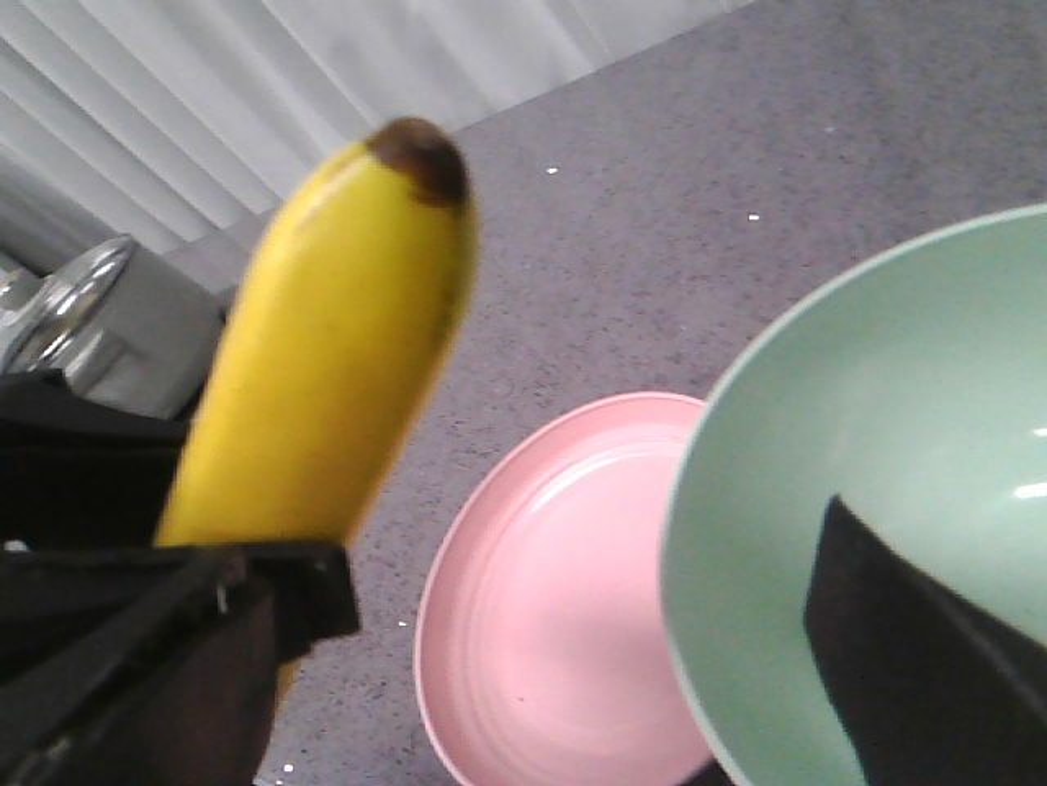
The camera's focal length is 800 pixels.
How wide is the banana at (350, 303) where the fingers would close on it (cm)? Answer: 3.6 centimeters
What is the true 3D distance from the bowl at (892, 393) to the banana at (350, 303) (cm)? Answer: 23.0 centimeters
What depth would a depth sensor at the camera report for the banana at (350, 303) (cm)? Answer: 12.8 centimeters
